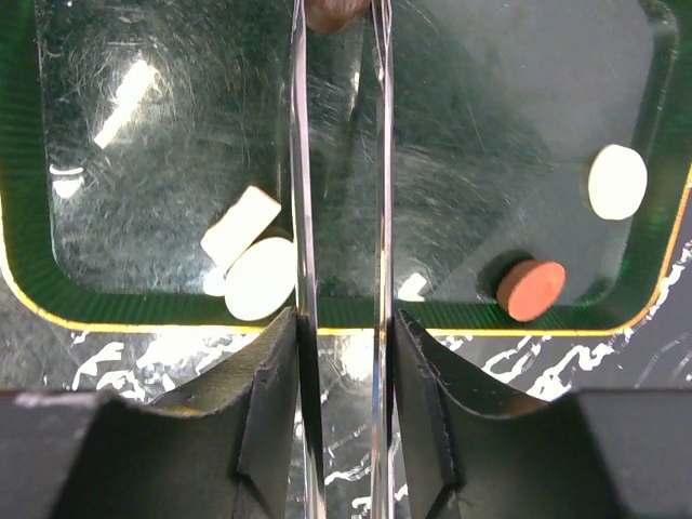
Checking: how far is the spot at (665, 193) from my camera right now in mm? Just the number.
224

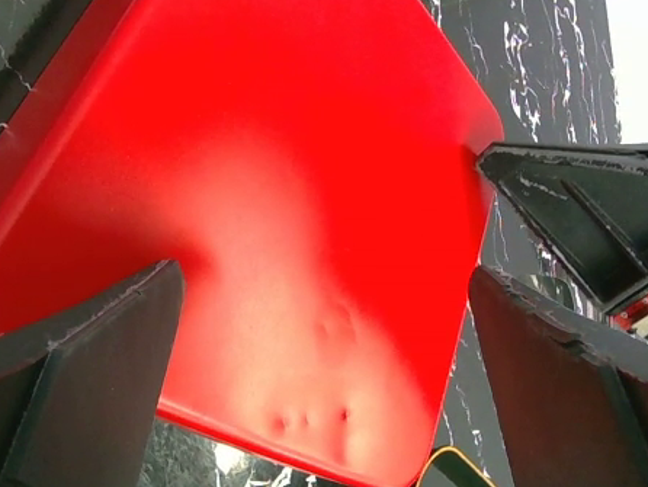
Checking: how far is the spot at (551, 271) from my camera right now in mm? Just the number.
503

